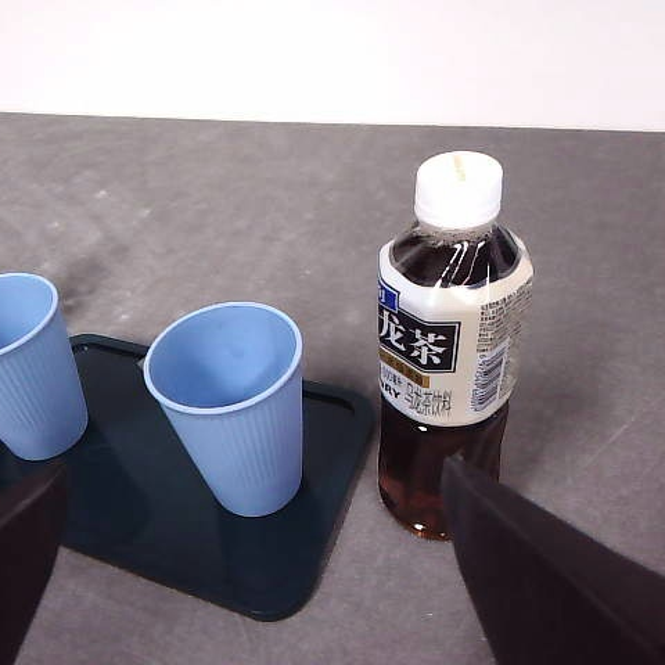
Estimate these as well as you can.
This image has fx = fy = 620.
With col = 1 - int(2 * x / width), which index would the tray seen at (148, 527) get, column 1 or column 0?
A) column 0
B) column 1
B
If the image were rotated by two quarter turns, would the tray seen at (148, 527) sit on the left or right?
A) left
B) right
B
